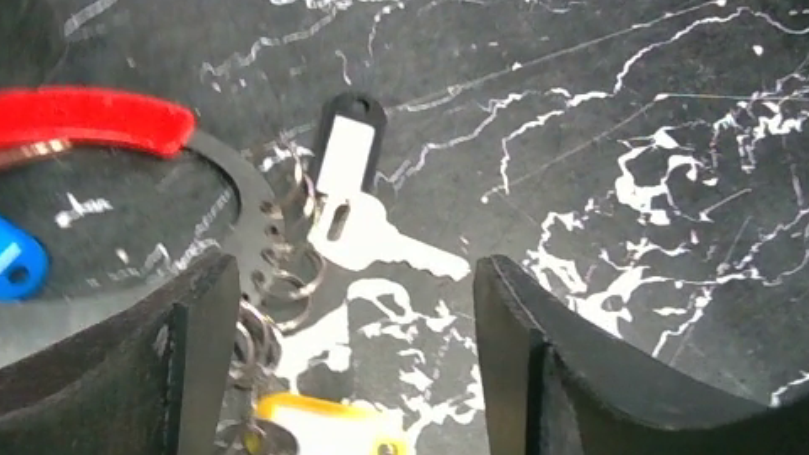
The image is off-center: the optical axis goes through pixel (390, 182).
Operator: Estimate the yellow key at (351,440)'s position minus the fingertip point, component-wise along the camera axes x right, y down, z forward, in millimetres.
Robot: (-4, 59, 67)
